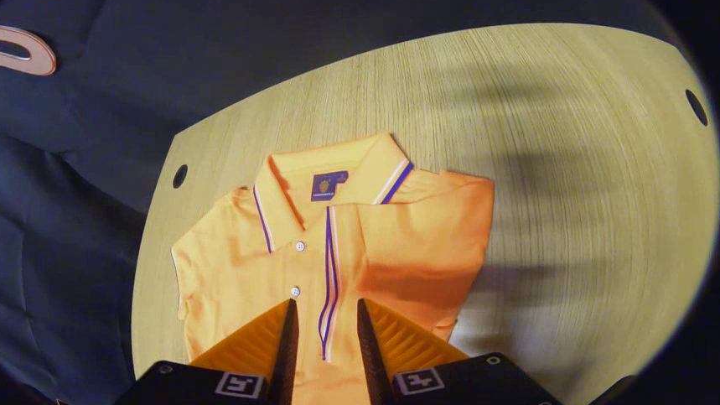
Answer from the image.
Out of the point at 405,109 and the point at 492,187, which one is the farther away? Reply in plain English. The point at 405,109 is deeper.
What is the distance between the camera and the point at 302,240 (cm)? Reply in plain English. That's 23.9 cm.
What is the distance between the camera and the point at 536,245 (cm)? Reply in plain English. I'd estimate 15.1 cm.
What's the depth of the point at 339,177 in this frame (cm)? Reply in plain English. About 25.0 cm from the camera.
